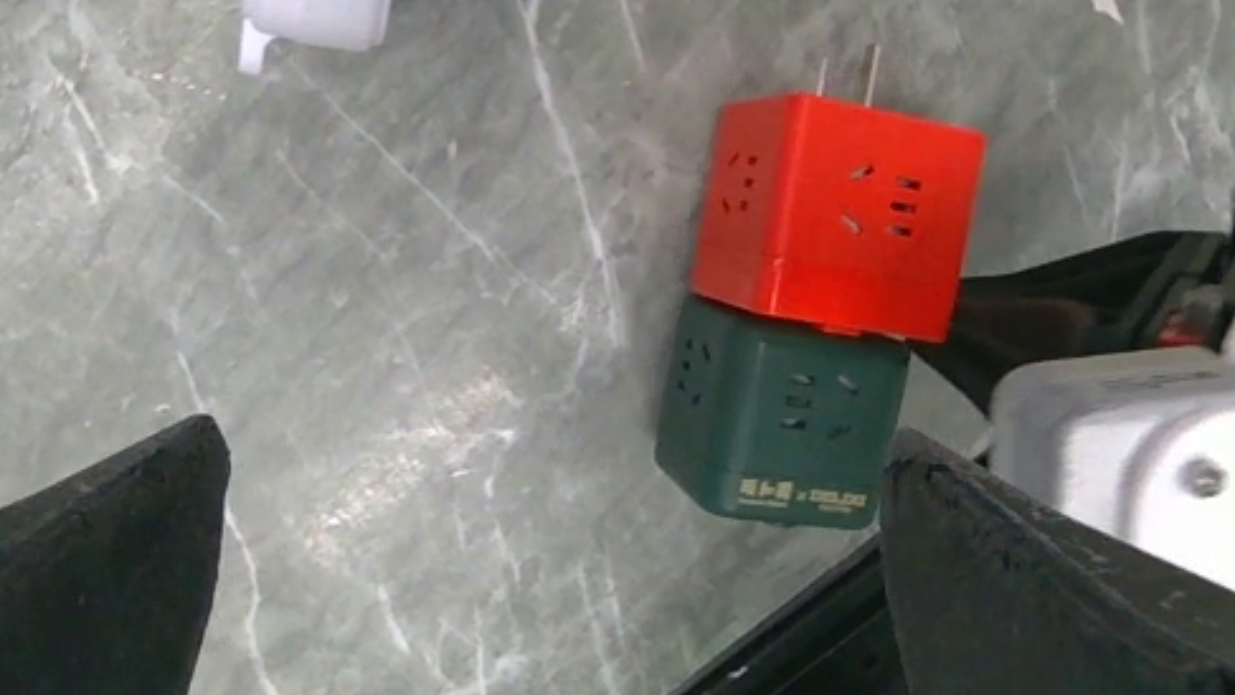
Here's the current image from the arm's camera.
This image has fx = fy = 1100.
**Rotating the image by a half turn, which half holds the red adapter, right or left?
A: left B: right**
A: left

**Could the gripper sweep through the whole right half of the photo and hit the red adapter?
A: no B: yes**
B: yes

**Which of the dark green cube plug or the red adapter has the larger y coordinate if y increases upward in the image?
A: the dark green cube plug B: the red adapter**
B: the red adapter

